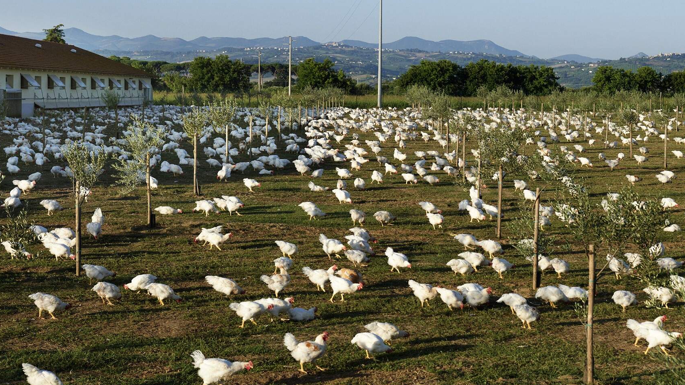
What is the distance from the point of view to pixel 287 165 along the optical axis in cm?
3469

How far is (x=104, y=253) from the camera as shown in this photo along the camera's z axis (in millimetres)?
17091

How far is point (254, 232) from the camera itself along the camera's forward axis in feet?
64.8

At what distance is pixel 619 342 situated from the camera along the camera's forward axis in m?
11.7

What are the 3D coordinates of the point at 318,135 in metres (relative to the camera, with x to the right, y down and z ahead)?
(-1.85, -4.35, 49.13)

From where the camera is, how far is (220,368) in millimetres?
9340

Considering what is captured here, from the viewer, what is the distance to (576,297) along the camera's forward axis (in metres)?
13.5

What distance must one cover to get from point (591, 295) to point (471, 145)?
3980 cm

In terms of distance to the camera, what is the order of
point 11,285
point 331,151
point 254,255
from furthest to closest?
point 331,151, point 254,255, point 11,285

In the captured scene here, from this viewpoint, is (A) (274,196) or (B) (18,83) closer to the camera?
(A) (274,196)

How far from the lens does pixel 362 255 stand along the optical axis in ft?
53.2

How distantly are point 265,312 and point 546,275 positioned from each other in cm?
739

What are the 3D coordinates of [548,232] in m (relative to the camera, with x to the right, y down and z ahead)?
(6.41, 1.26, 20.17)

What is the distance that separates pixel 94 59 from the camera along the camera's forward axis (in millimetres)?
77824

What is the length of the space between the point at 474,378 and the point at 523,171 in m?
8.69

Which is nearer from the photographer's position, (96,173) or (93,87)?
(96,173)

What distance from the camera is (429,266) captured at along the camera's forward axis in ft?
54.6

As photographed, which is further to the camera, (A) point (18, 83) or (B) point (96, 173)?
(A) point (18, 83)

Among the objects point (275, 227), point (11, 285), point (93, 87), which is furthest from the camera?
point (93, 87)

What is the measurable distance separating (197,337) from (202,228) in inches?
305

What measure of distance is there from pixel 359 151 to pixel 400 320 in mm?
25226

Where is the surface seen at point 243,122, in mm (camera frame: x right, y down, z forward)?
(-10291, -7310, 66886)

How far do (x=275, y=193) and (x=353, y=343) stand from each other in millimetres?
16261
